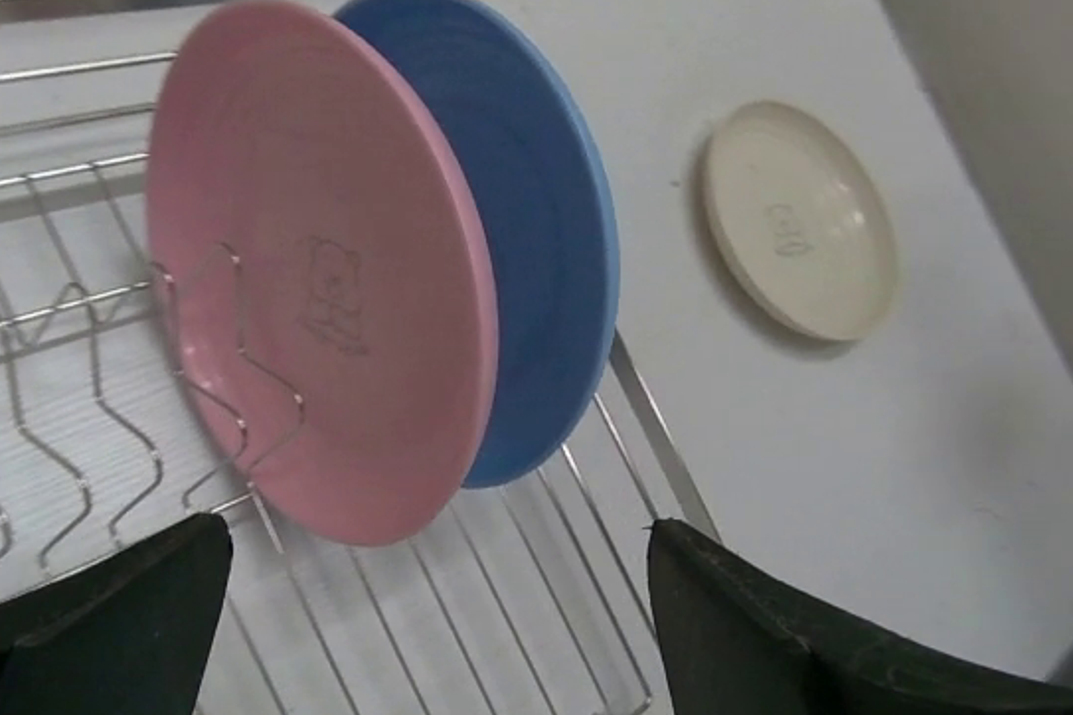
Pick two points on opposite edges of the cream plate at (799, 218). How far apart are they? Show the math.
Actual span ≈ 20.0 cm
Edge pixels: (726, 118), (872, 329)
Span in pixels = sqrt((872 - 726)^2 + (329 - 118)^2) = 257 px
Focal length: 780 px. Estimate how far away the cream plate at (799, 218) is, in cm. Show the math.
Depth = focal length * actual span / span in pixels = 780 * 20.0 / 257 = 60.7 cm
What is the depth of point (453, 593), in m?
0.410
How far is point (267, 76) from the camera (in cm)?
26.6
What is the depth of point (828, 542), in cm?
54.4
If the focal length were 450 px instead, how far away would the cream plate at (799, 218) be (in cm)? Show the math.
Depth = focal length * actual span / span in pixels = 450 * 20.0 / 257 = 35.0 cm
